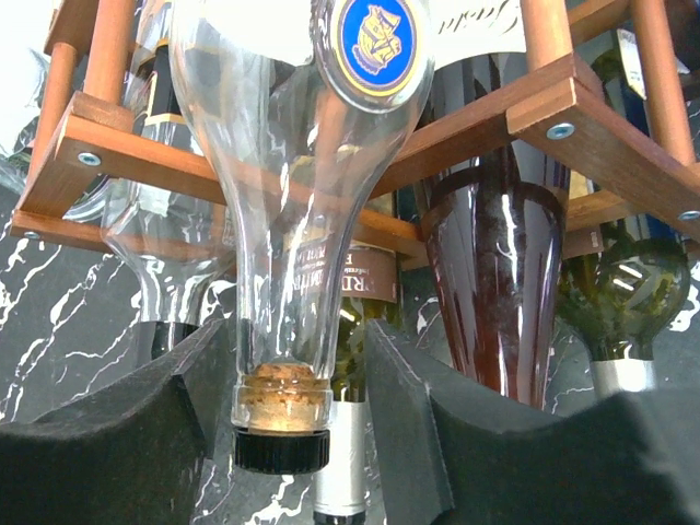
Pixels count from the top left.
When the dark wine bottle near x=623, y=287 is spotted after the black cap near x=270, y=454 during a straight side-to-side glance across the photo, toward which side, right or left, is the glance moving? Right.
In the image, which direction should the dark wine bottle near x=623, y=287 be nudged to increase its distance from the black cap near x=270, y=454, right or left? Right.
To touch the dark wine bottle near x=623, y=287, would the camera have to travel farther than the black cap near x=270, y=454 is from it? Yes.
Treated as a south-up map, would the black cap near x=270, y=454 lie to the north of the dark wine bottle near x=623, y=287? Yes.
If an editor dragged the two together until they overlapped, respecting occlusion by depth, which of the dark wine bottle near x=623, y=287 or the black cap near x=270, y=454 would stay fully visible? The black cap.
